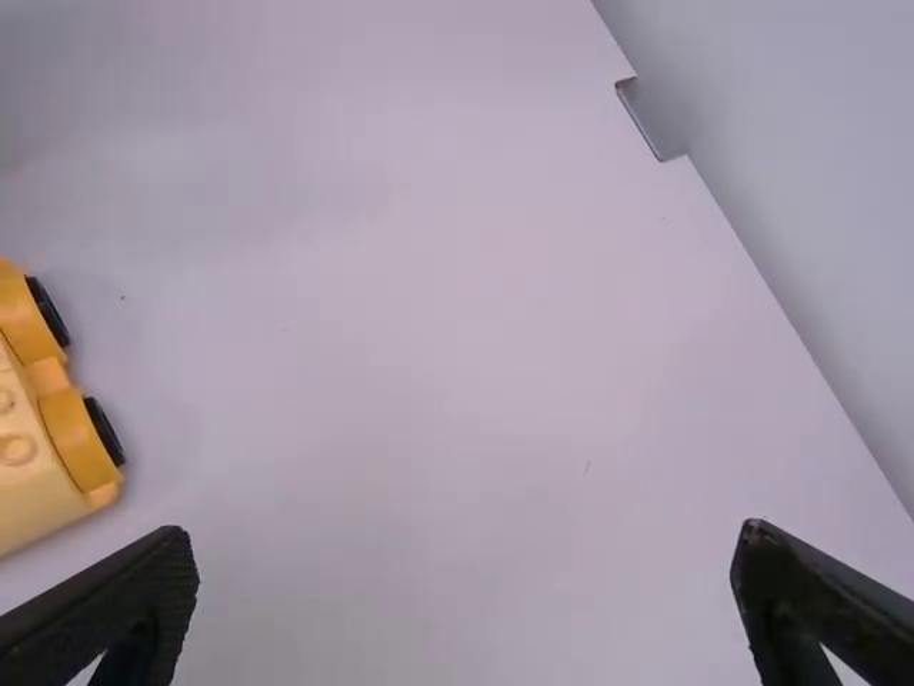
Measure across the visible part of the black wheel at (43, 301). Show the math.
Actual size: about 2.6 cm
Edges: (30, 276), (66, 345)
Size in pixels = sqrt((66 - 30)^2 + (345 - 276)^2) = 78 px
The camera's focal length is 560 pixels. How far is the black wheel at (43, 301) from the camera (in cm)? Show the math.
Depth = focal length * actual size / size in pixels = 560 * 2.6 / 78 = 18.7 cm
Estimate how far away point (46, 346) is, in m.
0.19
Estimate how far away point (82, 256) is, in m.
0.22
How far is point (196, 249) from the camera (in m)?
0.24
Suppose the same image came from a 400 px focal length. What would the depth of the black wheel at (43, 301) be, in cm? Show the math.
Depth = focal length * actual size / size in pixels = 400 * 2.6 / 78 = 13.3 cm
